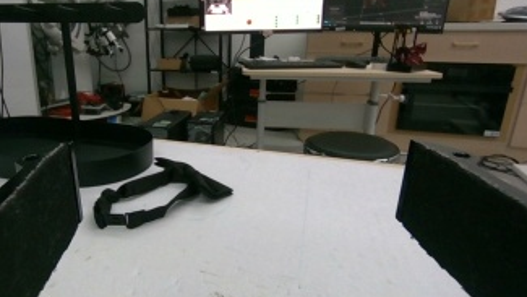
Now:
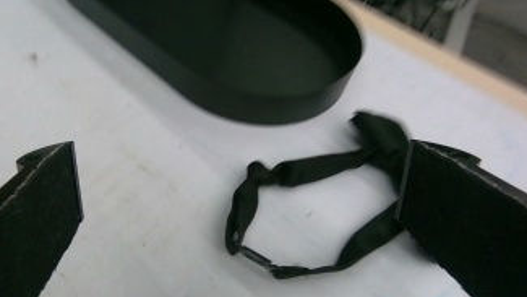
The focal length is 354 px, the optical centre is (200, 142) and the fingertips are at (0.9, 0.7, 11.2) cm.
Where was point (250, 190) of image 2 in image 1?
[105, 199]
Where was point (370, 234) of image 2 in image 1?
[178, 197]
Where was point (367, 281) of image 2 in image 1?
[183, 216]
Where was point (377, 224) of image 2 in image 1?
[180, 194]
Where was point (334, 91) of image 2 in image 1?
[143, 155]
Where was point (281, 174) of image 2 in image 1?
[122, 192]
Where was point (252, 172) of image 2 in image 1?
[104, 193]
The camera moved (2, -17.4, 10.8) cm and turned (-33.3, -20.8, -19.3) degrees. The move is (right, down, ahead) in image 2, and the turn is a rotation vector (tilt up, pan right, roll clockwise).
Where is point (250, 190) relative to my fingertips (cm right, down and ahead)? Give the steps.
Match in image 1: (105, 199)
Lens distortion: small
Corrected for the turn = (105, 199) rotated by (33.3, 20.8, 19.3) degrees = (258, -29)
Shift in y = -29 - 190 = -219 px
Pixels from centre = -29 - 142 = -171 px
Depth = (focal length * move down - pixels from centre * move ahead) / shift = (354 * (-17.4) - (-171) * 10.8) / (-219) = (-6159.6 - (-1846.8)) / (-219) = -4312.8 / (-219) = 19.7 cm
Right of the camera = (x - centre x) * depth / focal length = (250 - 200) * 19.7 / 354 = 2.8 cm
Down from the camera = (y - centre y) * depth / focal length = (190 - 142) * 19.7 / 354 = 2.7 cm
From the fingertips = (right, down, depth) - fingertips = (2.8, 2.7, 19.7) - (0.9, 0.7, 11.2) = (1.9, 2.0, 8.5) cm
Between the fingers? no
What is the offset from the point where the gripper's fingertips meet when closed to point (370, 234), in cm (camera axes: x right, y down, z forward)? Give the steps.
Match in image 1: (178, 197)
Lens distortion: small
Corrected for the turn = (178, 197) rotated by (33.3, 20.8, 19.3) degrees = (335, -7)
Shift in y = -7 - 234 = -241 px
Pixels from centre = -7 - 142 = -149 px
Depth = (focal length * move down - pixels from centre * move ahead) / shift = (354 * (-17.4) - (-149) * 10.8) / (-241) = (-6159.6 - (-1609.2)) / (-241) = -4550.4 / (-241) = 18.9 cm
Right of the camera = (x - centre x) * depth / focal length = (370 - 200) * 18.9 / 354 = 9.1 cm
Down from the camera = (y - centre y) * depth / focal length = (234 - 142) * 18.9 / 354 = 4.9 cm
From the fingertips = (right, down, depth) - fingertips = (9.1, 4.9, 18.9) - (0.9, 0.7, 11.2) = (8.2, 4.2, 7.7) cm
Between the fingers? no
